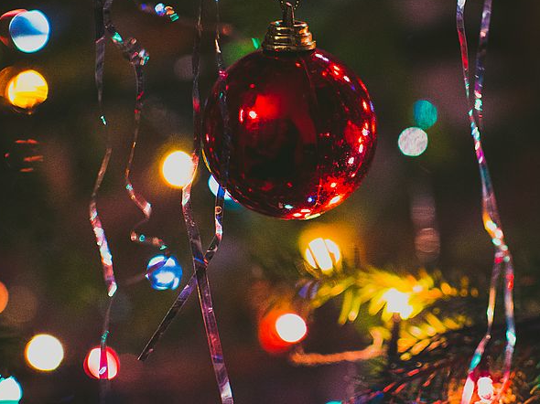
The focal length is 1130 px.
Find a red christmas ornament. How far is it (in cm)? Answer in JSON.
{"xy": [289, 127], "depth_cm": 37.6}
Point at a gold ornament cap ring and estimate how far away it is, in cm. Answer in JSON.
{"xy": [288, 34], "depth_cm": 39.5}
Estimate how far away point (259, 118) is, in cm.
37.7
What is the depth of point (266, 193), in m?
0.39
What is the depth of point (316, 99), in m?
0.38
